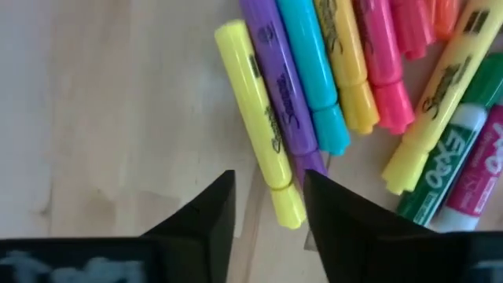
Along the gripper's forward direction, how far do the fingertips have left to the yellow highlighter marker near (259, 122)? Roughly is fine.
Answer:
0.04 m
distance from camera to the purple highlighter marker near (284, 86)? Roughly is fine.
Answer:
0.14 m
Along the gripper's own up/down axis, how far is the purple highlighter marker near (284, 86) from the gripper's pointing line? Roughly is fine.
Answer:
0.03 m up
